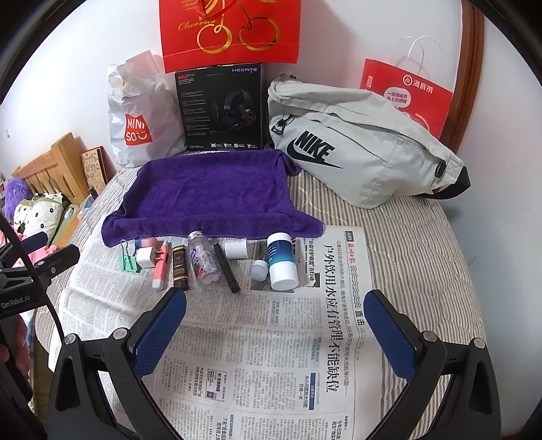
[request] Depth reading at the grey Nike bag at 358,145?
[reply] 31.5 centimeters.
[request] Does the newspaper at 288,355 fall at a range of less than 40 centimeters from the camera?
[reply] Yes.
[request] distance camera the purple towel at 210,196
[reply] 39.1 centimeters.
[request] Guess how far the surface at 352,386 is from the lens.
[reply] 18.6 centimeters.
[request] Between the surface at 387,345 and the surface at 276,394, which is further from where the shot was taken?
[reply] The surface at 276,394.
